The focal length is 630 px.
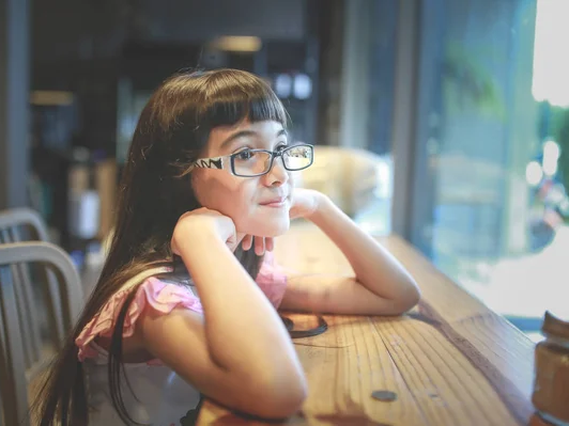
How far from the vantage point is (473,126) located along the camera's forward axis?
2.30 meters

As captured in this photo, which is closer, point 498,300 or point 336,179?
point 498,300

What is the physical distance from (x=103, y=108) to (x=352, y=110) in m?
2.25

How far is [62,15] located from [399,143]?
12.8 ft

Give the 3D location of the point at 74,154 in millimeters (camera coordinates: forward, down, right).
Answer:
(5112, -479, -1712)

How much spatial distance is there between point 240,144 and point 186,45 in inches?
173

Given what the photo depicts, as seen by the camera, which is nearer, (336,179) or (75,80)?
(336,179)

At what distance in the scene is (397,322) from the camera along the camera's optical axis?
1.03m

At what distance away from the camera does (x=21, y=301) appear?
1.47 meters

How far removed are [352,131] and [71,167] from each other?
7.51ft

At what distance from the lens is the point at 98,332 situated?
2.67ft

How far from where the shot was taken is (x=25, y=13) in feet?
8.81

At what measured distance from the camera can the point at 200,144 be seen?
0.86 m

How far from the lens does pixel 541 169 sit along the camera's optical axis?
71.7 inches

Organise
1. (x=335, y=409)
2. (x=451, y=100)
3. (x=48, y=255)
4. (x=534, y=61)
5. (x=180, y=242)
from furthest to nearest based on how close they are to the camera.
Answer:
(x=451, y=100) > (x=534, y=61) > (x=48, y=255) > (x=180, y=242) > (x=335, y=409)

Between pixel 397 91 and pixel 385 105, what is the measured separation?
77cm

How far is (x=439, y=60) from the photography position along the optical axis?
7.75ft

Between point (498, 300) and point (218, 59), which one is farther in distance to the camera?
point (218, 59)

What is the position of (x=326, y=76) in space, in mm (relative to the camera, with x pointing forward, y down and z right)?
(4880, -1069, 330)

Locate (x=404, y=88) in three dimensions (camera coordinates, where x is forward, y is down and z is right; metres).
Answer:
(2.33, -0.47, 0.45)

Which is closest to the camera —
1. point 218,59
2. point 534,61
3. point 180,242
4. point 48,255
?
point 180,242

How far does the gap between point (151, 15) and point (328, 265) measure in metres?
4.24

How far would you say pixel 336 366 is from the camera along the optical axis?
800 millimetres
